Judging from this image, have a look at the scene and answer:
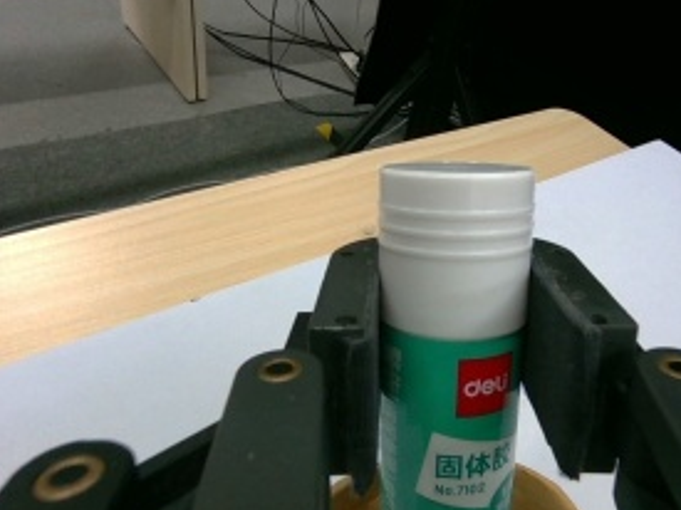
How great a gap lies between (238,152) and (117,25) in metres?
0.856

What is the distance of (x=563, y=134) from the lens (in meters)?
0.454

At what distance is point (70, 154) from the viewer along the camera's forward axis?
1431 millimetres

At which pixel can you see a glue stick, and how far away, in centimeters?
(454,357), 7.9 centimeters

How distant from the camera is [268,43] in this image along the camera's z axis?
1.982m

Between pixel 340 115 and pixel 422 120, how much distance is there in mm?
435

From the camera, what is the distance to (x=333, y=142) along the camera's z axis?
1.614 meters

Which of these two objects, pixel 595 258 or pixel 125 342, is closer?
pixel 125 342

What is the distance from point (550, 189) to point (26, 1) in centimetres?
226.0

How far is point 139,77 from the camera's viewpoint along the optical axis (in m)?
1.742

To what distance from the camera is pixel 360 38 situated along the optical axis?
205.9 cm

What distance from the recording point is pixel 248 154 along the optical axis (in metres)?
1.529

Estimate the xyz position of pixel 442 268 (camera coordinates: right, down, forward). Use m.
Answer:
(0.015, 0.002, 0.075)

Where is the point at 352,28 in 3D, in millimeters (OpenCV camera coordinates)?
(52, -885, 2089)

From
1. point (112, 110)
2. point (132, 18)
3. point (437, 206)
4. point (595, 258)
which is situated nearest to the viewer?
point (437, 206)

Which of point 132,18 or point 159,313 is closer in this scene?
point 159,313

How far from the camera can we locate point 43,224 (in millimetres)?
1252

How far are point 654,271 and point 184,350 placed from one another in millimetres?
268
